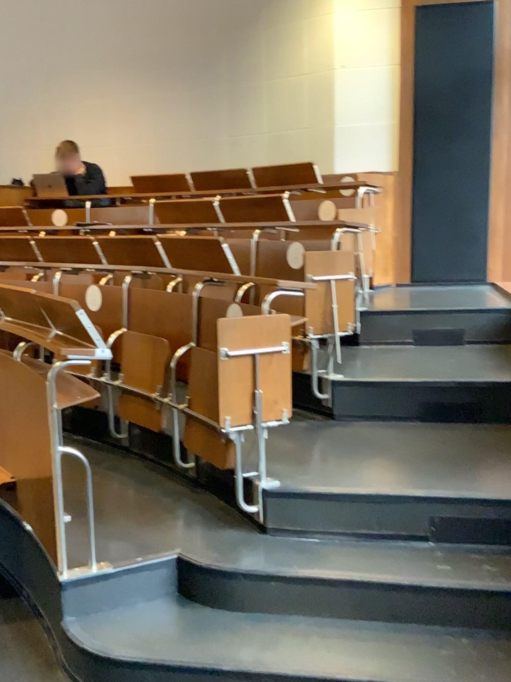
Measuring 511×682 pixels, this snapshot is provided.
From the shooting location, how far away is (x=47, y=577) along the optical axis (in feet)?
10.0

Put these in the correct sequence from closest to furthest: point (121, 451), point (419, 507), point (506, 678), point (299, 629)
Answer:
1. point (506, 678)
2. point (299, 629)
3. point (419, 507)
4. point (121, 451)

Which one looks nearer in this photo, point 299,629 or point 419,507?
point 299,629

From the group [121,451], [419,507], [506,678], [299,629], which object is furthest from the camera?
[121,451]

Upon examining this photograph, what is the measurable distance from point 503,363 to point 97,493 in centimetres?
224

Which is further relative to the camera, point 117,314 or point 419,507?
point 117,314

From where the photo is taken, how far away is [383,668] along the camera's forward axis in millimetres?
2222

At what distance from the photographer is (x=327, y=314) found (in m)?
3.49

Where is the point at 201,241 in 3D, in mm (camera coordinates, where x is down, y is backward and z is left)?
(-533, -3988, 286)

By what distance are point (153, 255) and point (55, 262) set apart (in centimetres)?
82

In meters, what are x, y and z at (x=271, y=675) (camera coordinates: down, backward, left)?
(1.01, -2.23, -0.05)

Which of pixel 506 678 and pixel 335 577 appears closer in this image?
pixel 506 678

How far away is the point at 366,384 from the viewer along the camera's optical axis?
12.2 ft

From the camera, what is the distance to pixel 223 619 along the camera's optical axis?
99.0 inches

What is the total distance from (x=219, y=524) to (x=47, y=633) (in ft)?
2.44

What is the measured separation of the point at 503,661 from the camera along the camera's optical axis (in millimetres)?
2244

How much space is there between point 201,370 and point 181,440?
335mm

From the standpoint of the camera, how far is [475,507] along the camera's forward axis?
106 inches

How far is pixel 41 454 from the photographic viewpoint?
2.92m

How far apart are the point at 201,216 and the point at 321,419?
180 centimetres

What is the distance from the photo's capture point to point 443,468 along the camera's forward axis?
10.0ft

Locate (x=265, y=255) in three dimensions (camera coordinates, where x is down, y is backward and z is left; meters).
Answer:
(-0.44, -3.79, -0.05)

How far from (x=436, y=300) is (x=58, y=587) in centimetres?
318
